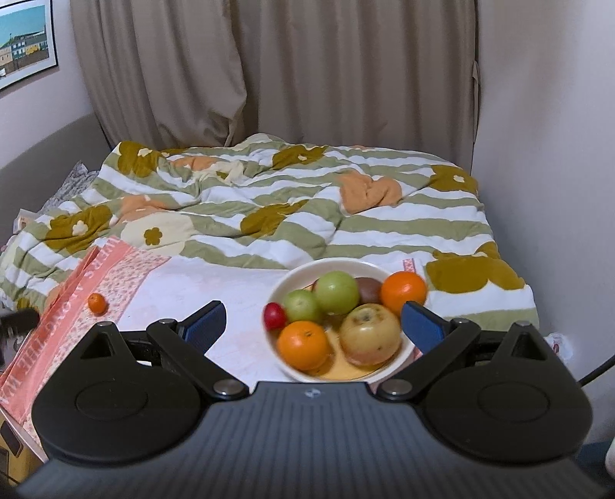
**How far are the spot at pixel (116, 206) and the spot at pixel (489, 172) from each other? Answer in cm. Tell me briefly.**
That's roughly 153.0 cm.

**How far are the spot at pixel (444, 73) and the spot at pixel (271, 135) from each other? Answer in cm. Tell me briefly.**
That's roughly 93.2 cm.

**How far are the spot at pixel (437, 463) and the spot at pixel (118, 290) from each other? Answer in cm. Tell me briefly.**
That's roughly 55.2 cm.

